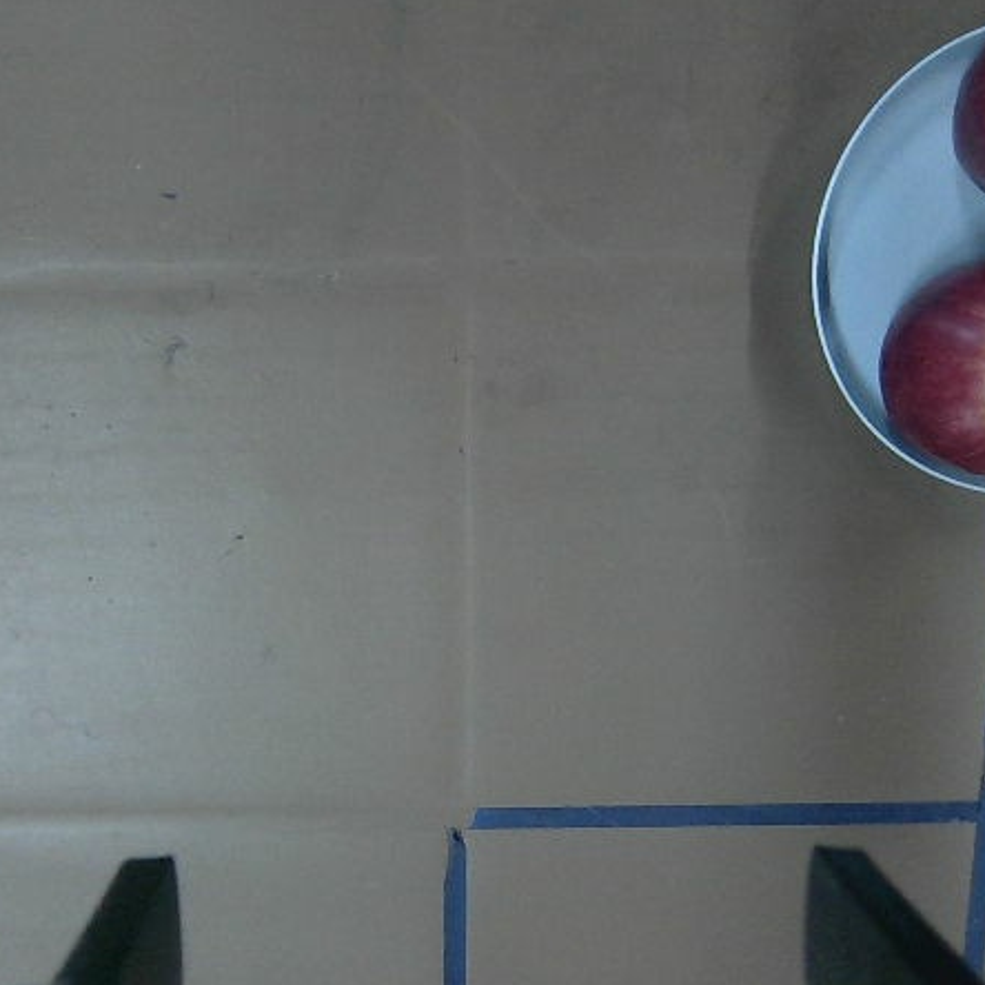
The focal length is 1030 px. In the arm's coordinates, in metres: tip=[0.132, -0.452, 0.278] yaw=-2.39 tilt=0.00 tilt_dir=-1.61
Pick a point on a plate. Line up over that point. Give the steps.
Plate: at (872, 240)
Spot straight below the gripper: (443, 578)
Error right in the image ≈ 0.173 m
Error up in the image ≈ 0.134 m
Image right, in the arm's axes = (cos(yaw), sin(yaw)) = (cos(-2.39), sin(-2.39)) = (-0.731, -0.683)
Image up, in the arm's axes = (-sin(yaw), cos(yaw)) = (0.683, -0.731)
Move = error right × image right + error up × image up = 0.173 × (-0.731, -0.683) + 0.134 × (0.683, -0.731) = (-0.035, -0.216) m
Target = tip + move = (0.132, -0.452) + (-0.035, -0.216) = (0.097, -0.668) m
Distance to move = √((-0.035)² + (-0.216)²) = 0.219 m
Lined up before moving (within 0.02 m)? 0.219 ≥ 0.02, so no
